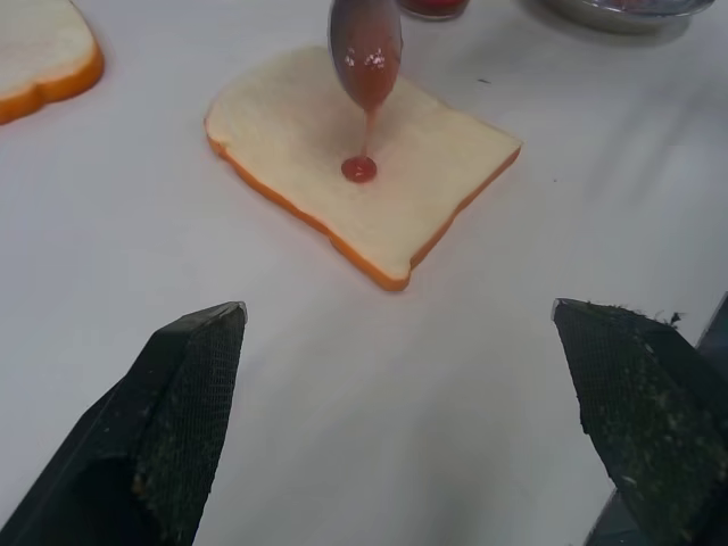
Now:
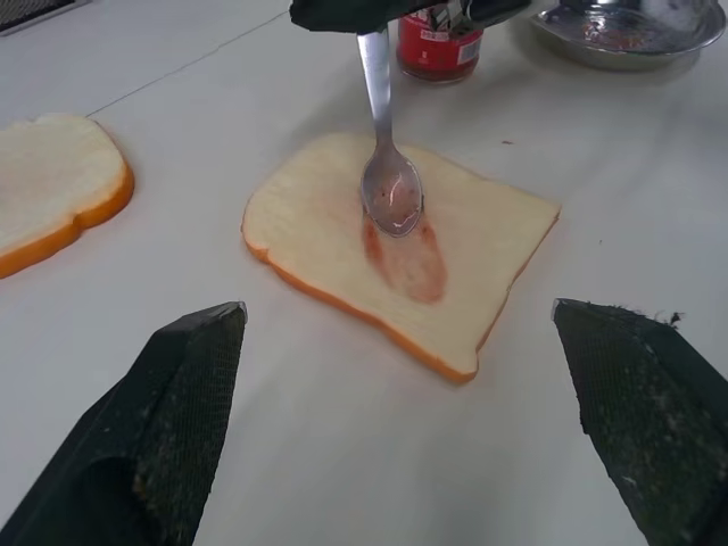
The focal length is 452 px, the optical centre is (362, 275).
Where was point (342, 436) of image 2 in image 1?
[270, 319]
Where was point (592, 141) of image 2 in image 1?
[565, 92]
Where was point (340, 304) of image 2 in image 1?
[289, 203]
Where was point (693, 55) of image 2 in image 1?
[683, 21]
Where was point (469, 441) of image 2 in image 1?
[388, 338]
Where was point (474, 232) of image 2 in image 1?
[431, 156]
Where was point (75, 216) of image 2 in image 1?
[36, 85]
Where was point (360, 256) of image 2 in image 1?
[315, 162]
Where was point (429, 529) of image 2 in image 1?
[335, 406]
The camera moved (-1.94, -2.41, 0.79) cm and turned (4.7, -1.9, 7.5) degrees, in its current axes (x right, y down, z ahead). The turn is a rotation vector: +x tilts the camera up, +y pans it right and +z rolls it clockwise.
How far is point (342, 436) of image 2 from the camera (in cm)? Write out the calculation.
In image 1: (270, 319)
Lens distortion: small
With the camera's turn undone = (270, 319) rotated by (-4.7, 1.9, -7.5) degrees = (293, 367)
Shift in y = 367 - 436 = -69 px
Pixels from centre = 367 - 275 = 92 px
Depth = (focal length * move down - pixels from centre * move ahead) / shift = (452 * (-2.41) - 92 * 0.79) / (-69) = (-1089.32 - 72.68) / (-69) = -1162 / (-69) = 16.8 cm
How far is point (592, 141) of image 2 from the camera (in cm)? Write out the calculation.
In image 1: (565, 92)
Lens distortion: small
With the camera's turn undone = (565, 92) rotated by (-4.7, 1.9, -7.5) degrees = (554, 106)
Shift in x = 554 - 592 = -38 px
Pixels from centre = 554 - 362 = 192 px
Depth = (focal length * move right - pixels from centre * move ahead) / shift = (452 * (-1.94) - 192 * 0.79) / (-38) = (-876.88 - 151.68) / (-38) = -1028.56 / (-38) = 27.1 cm
